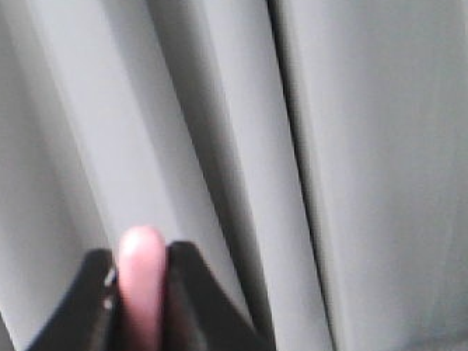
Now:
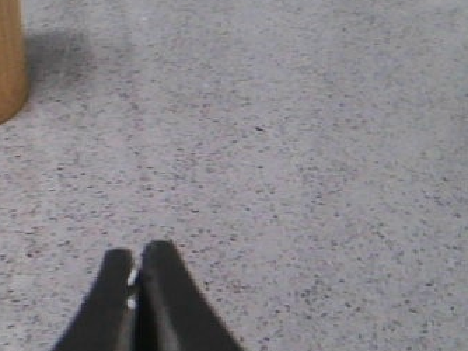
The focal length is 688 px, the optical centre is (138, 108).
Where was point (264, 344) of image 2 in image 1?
out of view
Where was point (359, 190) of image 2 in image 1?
out of view
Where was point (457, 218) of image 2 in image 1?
out of view
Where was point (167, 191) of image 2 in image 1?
out of view
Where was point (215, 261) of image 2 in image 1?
out of view
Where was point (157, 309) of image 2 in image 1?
on the gripper
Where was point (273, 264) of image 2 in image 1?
out of view
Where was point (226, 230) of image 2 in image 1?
out of view
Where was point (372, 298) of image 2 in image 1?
out of view
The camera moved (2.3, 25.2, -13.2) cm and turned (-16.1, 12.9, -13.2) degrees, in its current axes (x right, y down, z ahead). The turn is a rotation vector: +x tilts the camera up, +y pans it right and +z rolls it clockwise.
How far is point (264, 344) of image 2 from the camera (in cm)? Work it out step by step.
Match in image 1: out of view, so can't triangulate
Depth by eye ~ 28.1 cm
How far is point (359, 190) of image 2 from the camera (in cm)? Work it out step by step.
Match in image 1: out of view, so can't triangulate
Depth by eye ~ 35.4 cm
